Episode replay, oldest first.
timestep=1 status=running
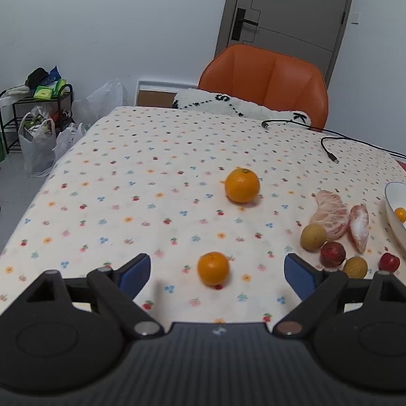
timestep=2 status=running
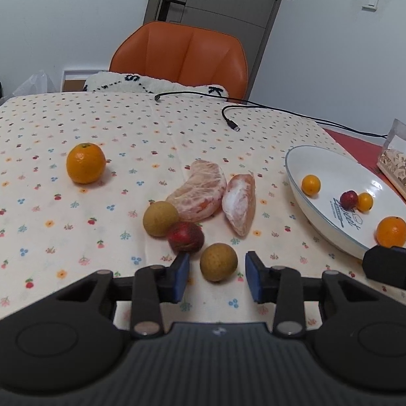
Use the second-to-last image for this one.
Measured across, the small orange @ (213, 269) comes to 2.5 cm.
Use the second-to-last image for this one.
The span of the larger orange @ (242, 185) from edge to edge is 3.9 cm.
